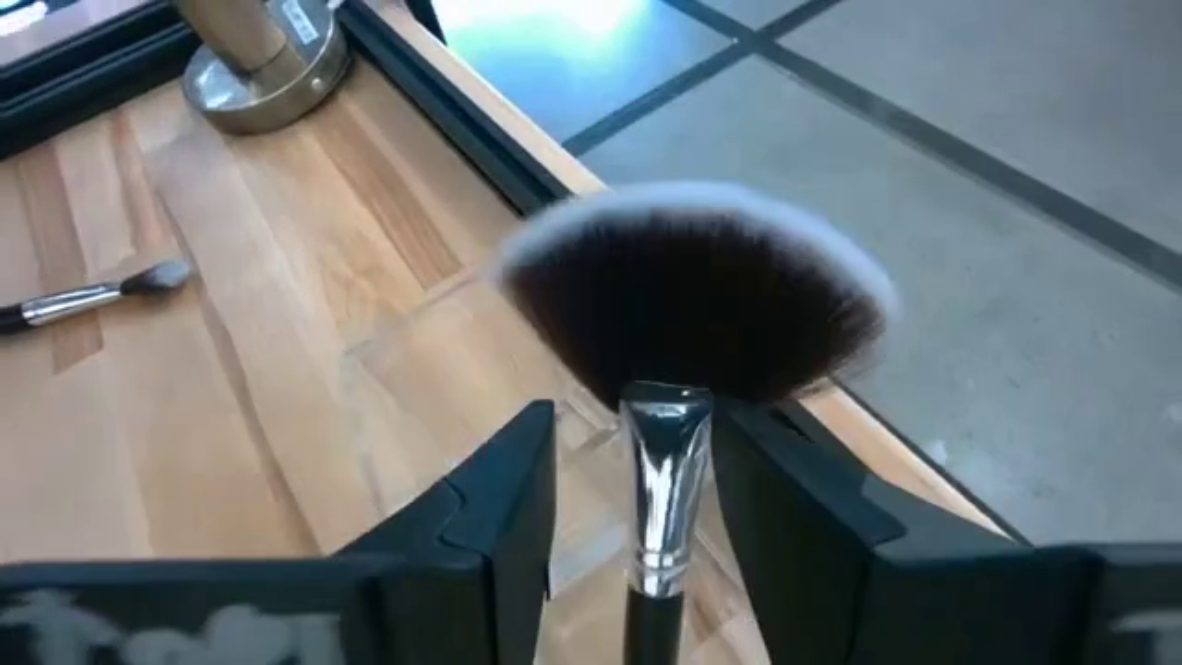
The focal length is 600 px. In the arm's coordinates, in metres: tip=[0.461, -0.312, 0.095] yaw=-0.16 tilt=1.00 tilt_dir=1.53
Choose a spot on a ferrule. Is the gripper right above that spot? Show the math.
Ferrule: pixel (667, 460)
Going straight down, the gripper lands at: (645, 430)
Gap right in the image ≈ 0.003 m
Gap up in the image ≈ -0.005 m
Image right, in the arm's axes = (cos(yaw), sin(yaw)) = (cos(-0.16), sin(-0.16)) = (0.987, -0.159)
Image up, in the arm's axes = (-sin(yaw), cos(yaw)) = (0.159, 0.987)
Move = gap right × image right + gap up × image up = 0.003 × (0.987, -0.159) + (-0.005) × (0.159, 0.987) = (0.002, -0.005) m
New position = tip + move = (0.461, -0.312) + (0.002, -0.005) = (0.463, -0.317) m
Distance to move = √(0.002² + (-0.005)²) = 0.005 m
Lined up (within 0.02 m)? 0.005 < 0.02, so yes
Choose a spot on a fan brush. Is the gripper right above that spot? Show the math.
Fan brush: pixel (693, 316)
Going straight down, the gripper lands at: (645, 430)
Gap right in the image ≈ 0.010 m
Gap up in the image ≈ 0.015 m
Image right, in the arm's axes = (cos(yaw), sin(yaw)) = (cos(-0.16), sin(-0.16)) = (0.987, -0.159)
Image up, in the arm's axes = (-sin(yaw), cos(yaw)) = (0.159, 0.987)
Move = gap right × image right + gap up × image up = 0.010 × (0.987, -0.159) + 0.015 × (0.159, 0.987) = (0.012, 0.013) m
New position = tip + move = (0.461, -0.312) + (0.012, 0.013) = (0.473, -0.299) m
Distance to move = √(0.012² + 0.013²) = 0.018 m
Lined up (within 0.02 m)? 0.018 < 0.02, so yes
